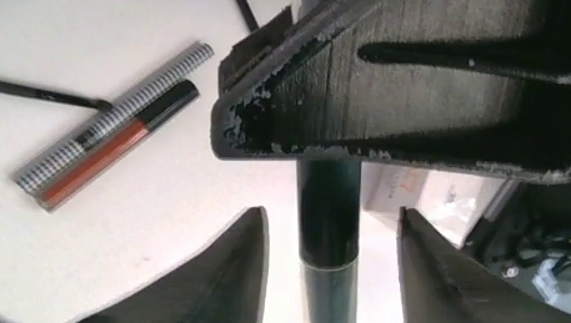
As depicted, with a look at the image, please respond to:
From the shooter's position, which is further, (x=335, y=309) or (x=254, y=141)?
(x=335, y=309)

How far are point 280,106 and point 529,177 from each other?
5.8 centimetres

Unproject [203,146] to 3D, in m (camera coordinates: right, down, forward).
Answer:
(-0.049, -0.009, 0.333)

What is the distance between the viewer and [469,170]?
0.12m

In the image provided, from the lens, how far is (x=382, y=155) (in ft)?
0.38

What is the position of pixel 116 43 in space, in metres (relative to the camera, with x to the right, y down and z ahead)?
(-0.094, -0.067, 0.311)

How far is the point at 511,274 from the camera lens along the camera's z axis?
45.8 centimetres

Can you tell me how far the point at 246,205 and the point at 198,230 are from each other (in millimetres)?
35

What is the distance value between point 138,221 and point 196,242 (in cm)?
3.7

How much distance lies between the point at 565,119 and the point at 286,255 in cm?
26.5

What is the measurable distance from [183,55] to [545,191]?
326 mm

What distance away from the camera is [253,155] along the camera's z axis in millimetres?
117

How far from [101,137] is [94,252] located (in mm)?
62

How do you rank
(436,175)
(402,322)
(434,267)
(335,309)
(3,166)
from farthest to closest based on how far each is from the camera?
(402,322)
(436,175)
(3,166)
(335,309)
(434,267)

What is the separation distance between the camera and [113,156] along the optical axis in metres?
0.30

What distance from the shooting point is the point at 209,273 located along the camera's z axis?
98mm

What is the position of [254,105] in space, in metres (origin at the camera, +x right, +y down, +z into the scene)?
(-0.006, -0.012, 0.112)

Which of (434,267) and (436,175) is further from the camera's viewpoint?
(436,175)

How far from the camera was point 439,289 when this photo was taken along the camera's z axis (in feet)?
0.28

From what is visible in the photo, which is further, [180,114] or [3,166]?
[180,114]

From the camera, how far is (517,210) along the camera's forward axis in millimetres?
460

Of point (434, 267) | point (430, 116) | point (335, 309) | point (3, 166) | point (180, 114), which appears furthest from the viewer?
point (180, 114)

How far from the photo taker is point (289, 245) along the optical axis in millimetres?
361
